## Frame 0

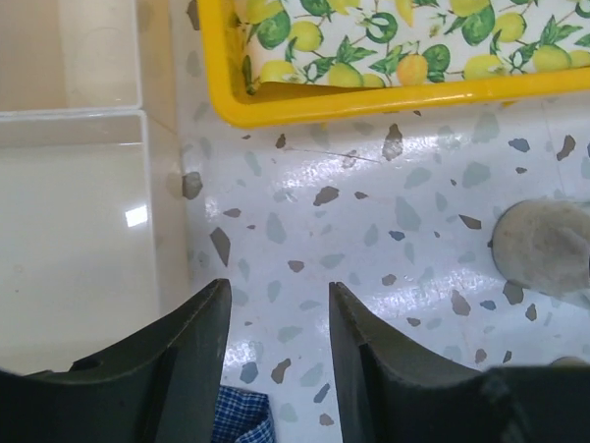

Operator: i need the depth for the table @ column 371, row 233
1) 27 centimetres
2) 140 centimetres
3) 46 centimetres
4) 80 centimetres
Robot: 1) 27 centimetres
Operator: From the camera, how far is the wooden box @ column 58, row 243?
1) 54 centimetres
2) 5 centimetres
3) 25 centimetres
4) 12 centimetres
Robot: 3) 25 centimetres
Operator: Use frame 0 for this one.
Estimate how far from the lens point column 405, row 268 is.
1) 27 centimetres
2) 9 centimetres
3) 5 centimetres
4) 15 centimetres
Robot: 1) 27 centimetres
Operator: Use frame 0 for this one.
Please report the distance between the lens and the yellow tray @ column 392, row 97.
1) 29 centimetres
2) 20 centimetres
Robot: 2) 20 centimetres
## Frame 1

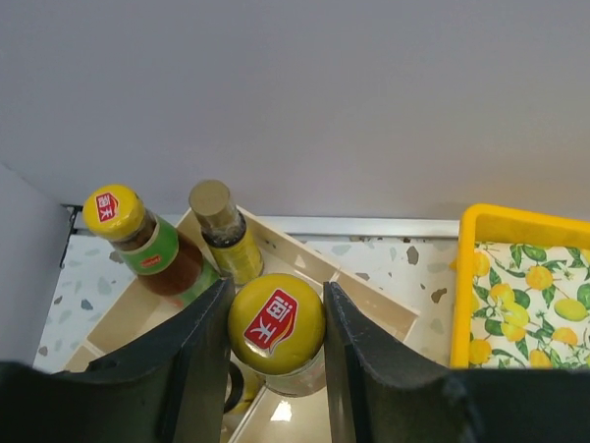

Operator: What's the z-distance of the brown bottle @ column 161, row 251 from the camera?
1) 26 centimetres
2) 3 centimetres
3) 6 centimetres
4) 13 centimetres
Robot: 1) 26 centimetres
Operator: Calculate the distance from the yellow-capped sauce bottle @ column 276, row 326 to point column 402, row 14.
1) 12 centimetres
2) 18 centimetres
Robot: 2) 18 centimetres
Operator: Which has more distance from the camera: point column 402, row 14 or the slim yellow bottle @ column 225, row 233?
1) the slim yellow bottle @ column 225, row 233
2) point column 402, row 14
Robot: 1) the slim yellow bottle @ column 225, row 233
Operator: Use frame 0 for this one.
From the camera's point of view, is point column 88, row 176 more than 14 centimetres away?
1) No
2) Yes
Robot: 2) Yes
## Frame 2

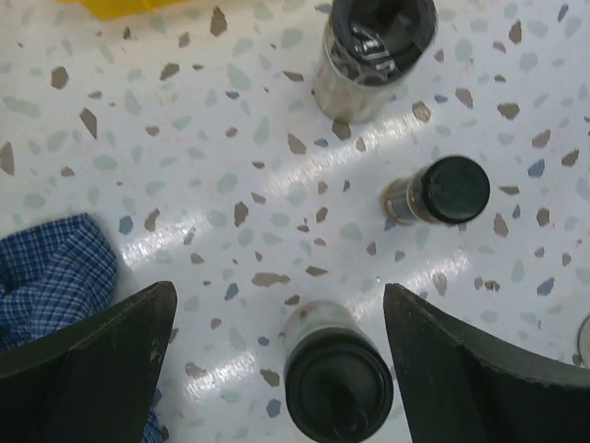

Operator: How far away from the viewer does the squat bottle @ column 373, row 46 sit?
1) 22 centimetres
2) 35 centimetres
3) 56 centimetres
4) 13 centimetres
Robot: 1) 22 centimetres
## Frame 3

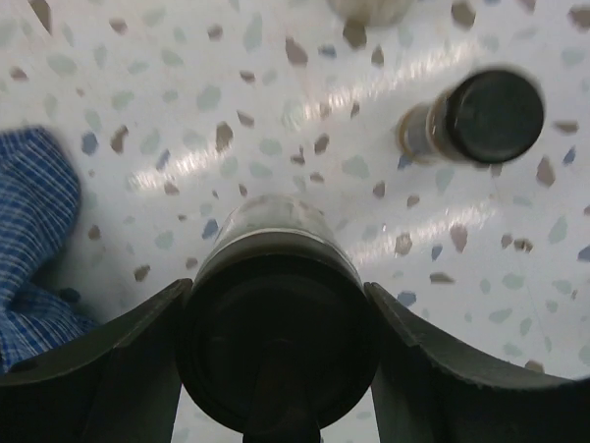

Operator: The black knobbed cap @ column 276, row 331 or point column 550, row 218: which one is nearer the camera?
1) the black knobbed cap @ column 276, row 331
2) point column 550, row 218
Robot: 1) the black knobbed cap @ column 276, row 331
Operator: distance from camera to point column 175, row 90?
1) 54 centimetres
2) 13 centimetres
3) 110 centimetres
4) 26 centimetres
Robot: 4) 26 centimetres
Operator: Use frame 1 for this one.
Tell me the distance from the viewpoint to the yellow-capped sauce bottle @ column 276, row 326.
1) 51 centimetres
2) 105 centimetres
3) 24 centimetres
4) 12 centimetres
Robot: 4) 12 centimetres
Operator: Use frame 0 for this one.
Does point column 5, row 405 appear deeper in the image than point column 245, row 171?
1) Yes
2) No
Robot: 2) No
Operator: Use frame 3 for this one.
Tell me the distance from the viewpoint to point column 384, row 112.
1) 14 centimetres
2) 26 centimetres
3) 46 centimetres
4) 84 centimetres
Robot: 2) 26 centimetres
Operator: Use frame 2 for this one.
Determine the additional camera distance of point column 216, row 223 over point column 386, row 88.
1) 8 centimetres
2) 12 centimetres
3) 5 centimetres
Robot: 1) 8 centimetres
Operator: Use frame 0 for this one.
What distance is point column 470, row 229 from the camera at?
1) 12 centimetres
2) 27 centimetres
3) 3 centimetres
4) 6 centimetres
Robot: 2) 27 centimetres
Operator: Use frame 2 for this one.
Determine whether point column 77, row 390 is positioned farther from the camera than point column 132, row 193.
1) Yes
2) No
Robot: 2) No
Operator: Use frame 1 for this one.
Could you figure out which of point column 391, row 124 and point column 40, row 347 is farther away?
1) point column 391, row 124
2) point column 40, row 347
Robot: 2) point column 40, row 347
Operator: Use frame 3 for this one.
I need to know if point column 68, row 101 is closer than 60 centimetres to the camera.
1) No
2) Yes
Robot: 2) Yes
